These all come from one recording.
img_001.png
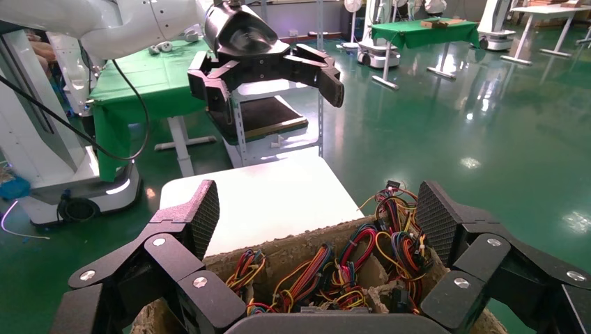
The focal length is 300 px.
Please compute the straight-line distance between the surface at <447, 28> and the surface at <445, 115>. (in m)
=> The real-world distance between the surface at <447, 28> and the surface at <445, 115> is approximately 0.80 metres.
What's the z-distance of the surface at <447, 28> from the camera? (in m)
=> The surface at <447, 28> is at a depth of 2.81 metres.
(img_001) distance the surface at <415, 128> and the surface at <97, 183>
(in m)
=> From the surface at <415, 128> to the surface at <97, 183> it is 2.40 metres.
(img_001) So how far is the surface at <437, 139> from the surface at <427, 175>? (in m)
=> The surface at <427, 175> lies at a distance from the surface at <437, 139> of about 0.55 metres.
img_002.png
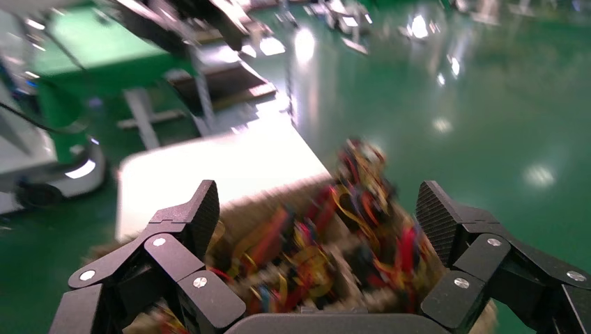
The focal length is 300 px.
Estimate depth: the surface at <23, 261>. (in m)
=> The surface at <23, 261> sits 1.45 metres from the camera.
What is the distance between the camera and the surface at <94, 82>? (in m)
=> In this image, the depth of the surface at <94, 82> is roughly 1.15 metres.
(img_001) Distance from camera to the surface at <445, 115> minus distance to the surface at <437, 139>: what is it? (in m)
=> From the camera, the surface at <445, 115> is more distant than the surface at <437, 139> by 0.37 metres.
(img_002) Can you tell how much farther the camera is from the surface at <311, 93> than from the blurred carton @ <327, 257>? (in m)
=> The surface at <311, 93> is more remote from the camera than the blurred carton @ <327, 257> by 2.27 metres.
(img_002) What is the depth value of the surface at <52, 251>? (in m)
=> The camera is separated from the surface at <52, 251> by 1.49 metres.
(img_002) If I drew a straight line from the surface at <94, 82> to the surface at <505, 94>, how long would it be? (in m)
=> The distance of the surface at <94, 82> from the surface at <505, 94> is about 2.88 metres.
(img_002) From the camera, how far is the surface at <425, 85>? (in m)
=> The camera is separated from the surface at <425, 85> by 2.72 metres.
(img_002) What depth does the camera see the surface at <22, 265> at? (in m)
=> From where the picture was taken, the surface at <22, 265> is about 1.43 metres away.
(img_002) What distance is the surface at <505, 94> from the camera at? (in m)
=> Along the camera's viewing axis, the surface at <505, 94> is 2.52 metres out.
